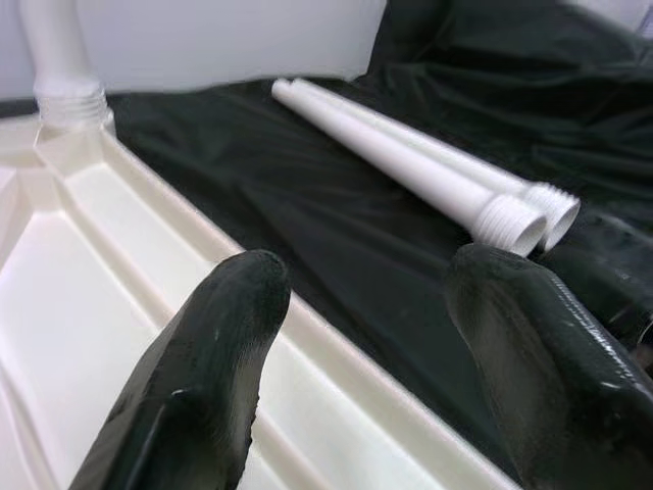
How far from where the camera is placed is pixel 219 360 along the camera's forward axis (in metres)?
0.061

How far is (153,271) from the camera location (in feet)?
0.819

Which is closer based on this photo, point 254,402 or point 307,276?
point 254,402

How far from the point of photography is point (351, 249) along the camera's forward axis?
347 millimetres

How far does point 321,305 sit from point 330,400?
8.6 cm

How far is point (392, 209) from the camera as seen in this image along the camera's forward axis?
1.319 feet

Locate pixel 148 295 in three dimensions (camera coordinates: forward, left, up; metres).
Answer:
(0.238, 0.105, -0.029)

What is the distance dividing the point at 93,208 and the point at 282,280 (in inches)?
9.69

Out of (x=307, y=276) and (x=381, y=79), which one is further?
(x=381, y=79)

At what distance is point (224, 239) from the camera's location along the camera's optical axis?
0.264m

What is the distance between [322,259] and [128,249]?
0.140 meters

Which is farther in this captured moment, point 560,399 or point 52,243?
point 52,243

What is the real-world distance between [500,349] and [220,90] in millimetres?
578

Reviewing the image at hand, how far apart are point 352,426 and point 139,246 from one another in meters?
0.172

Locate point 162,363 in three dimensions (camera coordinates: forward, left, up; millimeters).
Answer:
(60, 24, -17)

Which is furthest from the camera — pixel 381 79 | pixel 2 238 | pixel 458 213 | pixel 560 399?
pixel 381 79

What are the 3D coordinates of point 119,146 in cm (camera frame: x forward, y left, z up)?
(32.4, 16.6, 7.7)

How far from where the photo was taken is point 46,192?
11.73 inches

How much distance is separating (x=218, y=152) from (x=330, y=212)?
0.491 ft

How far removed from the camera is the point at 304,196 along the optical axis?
0.396 metres

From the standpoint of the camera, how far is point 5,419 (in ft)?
0.602

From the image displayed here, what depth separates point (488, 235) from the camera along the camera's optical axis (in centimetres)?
34.7

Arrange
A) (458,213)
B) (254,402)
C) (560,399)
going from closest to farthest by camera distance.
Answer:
(560,399), (254,402), (458,213)
